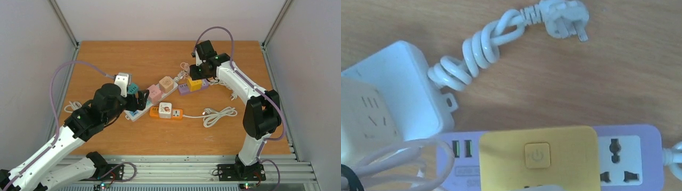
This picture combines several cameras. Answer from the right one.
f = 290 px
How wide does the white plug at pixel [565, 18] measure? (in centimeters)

3.5 centimeters

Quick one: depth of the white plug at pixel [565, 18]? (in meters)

0.211 meters

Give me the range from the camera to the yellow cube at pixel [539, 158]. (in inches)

5.5 inches

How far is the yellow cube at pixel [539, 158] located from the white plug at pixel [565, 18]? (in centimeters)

12.0 centimeters

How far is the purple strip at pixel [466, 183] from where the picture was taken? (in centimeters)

20.5 centimeters

